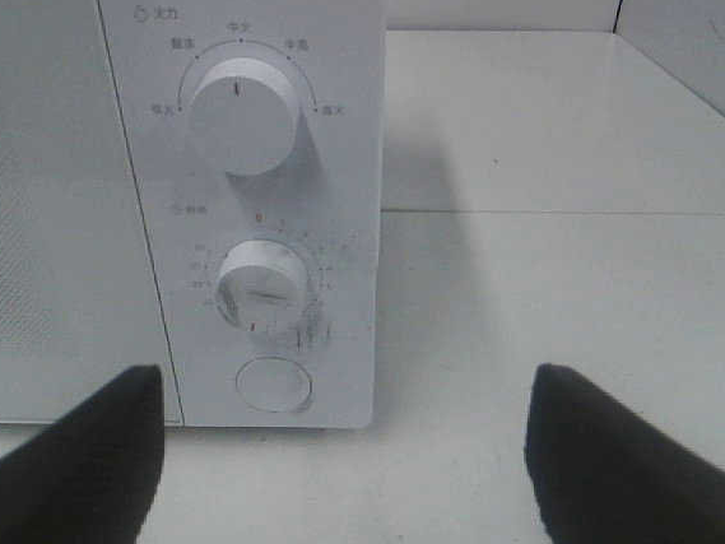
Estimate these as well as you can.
Query: how far between the point at (339, 215) and the point at (98, 514)
Report lengths in cm. Format: JSON
Result: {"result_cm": 17.1}
Query: Please tell me the depth of the point at (98, 514) as seen from the camera. Report lengths in cm. Format: JSON
Result: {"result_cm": 9.2}
Query: Is the point at (0, 51) more than 9.7 centimetres from where the picture was taken? Format: JSON
Result: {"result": true}
Query: Please identify which of the point at (665, 63) and the point at (517, 325) is nearest the camera. Format: JSON
Result: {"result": "point at (517, 325)"}
Query: In the actual world, the point at (308, 111) is how far from the point at (665, 63)? Report lengths in cm. Format: JSON
Result: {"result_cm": 77.7}
Query: Let me know whether the point at (308, 111) is farther from the camera than 12 centimetres. Format: JSON
Result: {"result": true}
